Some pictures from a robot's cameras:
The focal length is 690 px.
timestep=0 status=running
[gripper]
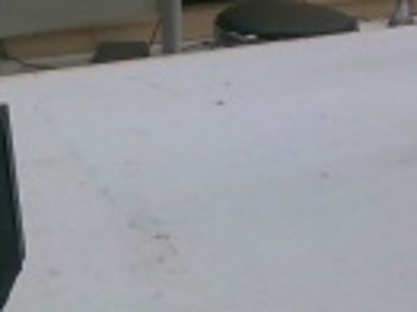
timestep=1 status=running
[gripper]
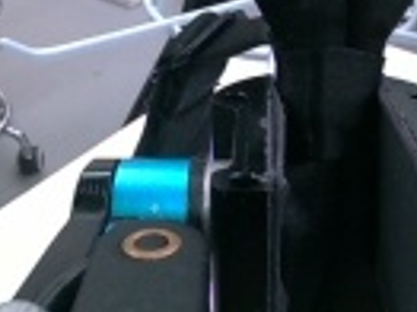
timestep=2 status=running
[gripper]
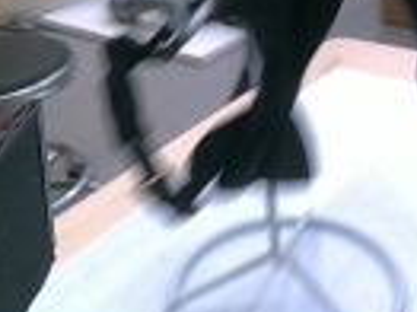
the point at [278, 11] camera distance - 26 centimetres
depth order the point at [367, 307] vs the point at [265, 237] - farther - the point at [265, 237]
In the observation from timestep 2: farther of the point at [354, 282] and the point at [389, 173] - the point at [389, 173]
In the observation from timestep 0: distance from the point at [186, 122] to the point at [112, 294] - 15 centimetres
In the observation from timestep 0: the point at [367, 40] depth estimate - 51 centimetres
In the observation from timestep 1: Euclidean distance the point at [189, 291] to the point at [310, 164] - 3 centimetres
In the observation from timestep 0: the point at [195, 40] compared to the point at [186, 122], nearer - the point at [186, 122]
